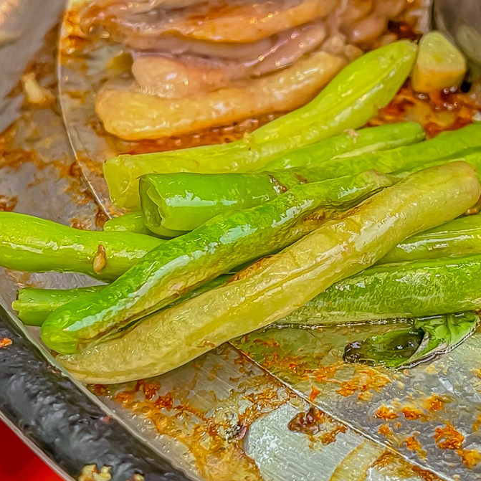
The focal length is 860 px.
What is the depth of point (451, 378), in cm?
15.2
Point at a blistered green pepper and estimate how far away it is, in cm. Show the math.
Location: (279, 280)
Opposite edges: (84, 381), (474, 177)
Size in the image = √((474 - 84)² + (381 - 177)²) = 440 px
Actual size ≈ 7.2 cm
Distance = focal length × actual size / size in the image = 860 × 7.2 / 440 = 14.1 cm
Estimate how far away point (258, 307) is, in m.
0.139
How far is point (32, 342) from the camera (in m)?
0.141
